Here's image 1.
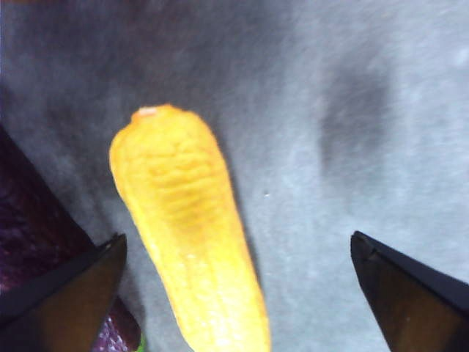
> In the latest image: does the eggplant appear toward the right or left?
Left.
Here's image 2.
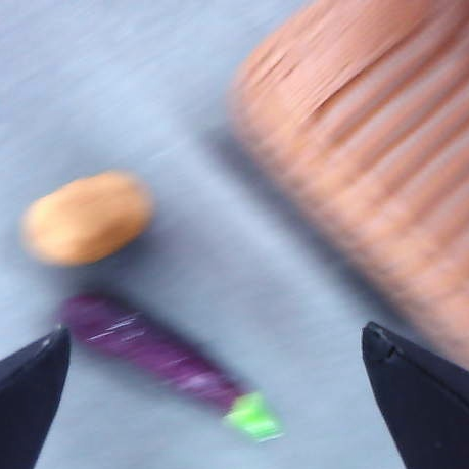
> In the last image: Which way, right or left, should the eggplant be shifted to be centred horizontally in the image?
Right.
